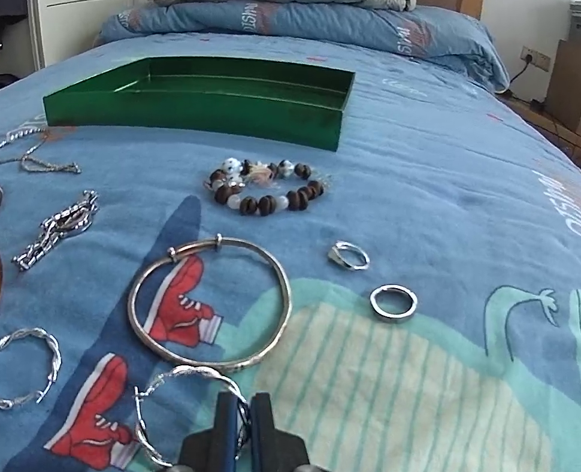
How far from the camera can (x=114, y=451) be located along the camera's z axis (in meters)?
0.095

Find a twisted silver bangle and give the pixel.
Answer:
(184, 417)

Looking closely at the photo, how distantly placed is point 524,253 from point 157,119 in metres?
0.307

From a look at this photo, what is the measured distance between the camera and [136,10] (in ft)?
4.012

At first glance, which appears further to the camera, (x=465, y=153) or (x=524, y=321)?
(x=465, y=153)

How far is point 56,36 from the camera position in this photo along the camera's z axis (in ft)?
4.073

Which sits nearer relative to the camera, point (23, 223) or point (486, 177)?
point (23, 223)

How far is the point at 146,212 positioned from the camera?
19.7cm

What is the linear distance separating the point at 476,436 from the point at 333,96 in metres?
0.420

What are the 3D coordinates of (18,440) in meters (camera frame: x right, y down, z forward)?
(-0.096, 0.069, 0.089)

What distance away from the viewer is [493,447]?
10.8 cm

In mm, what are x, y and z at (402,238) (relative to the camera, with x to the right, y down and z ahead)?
(64, 0, 203)

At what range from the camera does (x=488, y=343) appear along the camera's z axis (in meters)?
0.147

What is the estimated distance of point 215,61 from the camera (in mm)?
472

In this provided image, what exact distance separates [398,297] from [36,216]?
21.9 cm

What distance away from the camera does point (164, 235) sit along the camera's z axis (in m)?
0.182

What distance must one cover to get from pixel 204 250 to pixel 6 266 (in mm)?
116

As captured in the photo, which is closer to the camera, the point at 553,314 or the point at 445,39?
the point at 553,314
